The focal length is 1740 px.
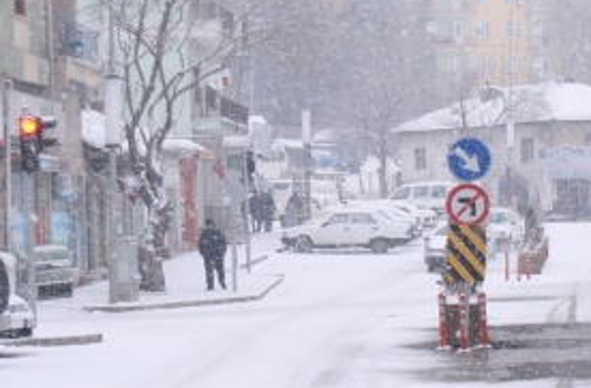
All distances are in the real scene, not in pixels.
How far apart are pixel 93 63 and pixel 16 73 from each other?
25.4ft

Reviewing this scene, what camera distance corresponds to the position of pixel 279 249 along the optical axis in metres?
60.5

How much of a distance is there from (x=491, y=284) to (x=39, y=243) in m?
10.5

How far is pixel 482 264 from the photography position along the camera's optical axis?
21707 mm

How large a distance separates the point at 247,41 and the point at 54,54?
184 inches

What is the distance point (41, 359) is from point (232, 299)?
13.8 metres

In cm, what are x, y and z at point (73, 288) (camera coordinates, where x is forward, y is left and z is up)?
(4062, 509, -218)

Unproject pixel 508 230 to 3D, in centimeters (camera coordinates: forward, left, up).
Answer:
(5199, -641, -110)

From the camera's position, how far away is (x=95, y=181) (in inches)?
1813

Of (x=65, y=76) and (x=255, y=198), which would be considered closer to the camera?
(x=65, y=76)

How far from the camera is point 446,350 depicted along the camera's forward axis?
21945mm

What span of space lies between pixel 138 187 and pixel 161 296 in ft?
9.23

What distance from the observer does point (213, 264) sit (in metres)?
39.0

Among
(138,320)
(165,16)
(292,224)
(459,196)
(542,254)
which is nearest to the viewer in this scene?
(459,196)

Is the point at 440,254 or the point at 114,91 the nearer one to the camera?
the point at 114,91

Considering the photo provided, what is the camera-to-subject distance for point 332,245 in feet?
193

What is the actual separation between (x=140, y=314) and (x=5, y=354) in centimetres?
944

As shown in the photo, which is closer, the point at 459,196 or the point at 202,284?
the point at 459,196

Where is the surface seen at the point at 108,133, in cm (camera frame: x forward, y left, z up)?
(3515, 373, 120)

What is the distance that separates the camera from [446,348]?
72.7 feet

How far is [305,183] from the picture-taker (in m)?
78.6

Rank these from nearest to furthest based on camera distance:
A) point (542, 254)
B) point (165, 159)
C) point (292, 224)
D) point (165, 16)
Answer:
point (165, 16), point (542, 254), point (165, 159), point (292, 224)

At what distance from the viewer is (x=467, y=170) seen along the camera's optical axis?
2222 cm
